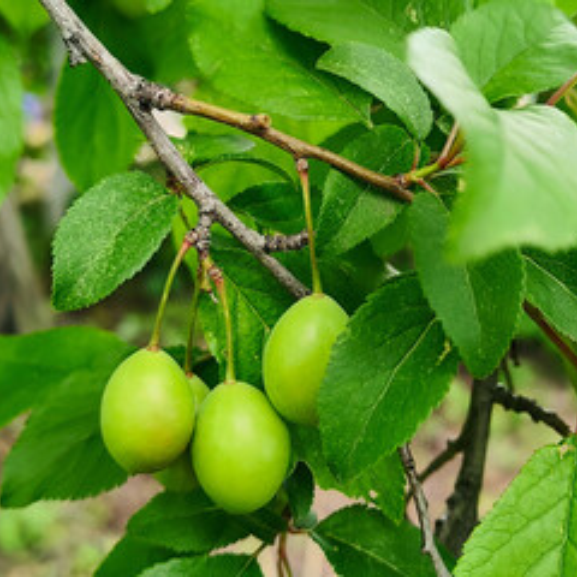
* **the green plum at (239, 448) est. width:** 19 millimetres
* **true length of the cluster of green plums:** 53 millimetres
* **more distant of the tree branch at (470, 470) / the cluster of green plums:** the tree branch
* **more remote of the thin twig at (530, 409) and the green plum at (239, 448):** the thin twig
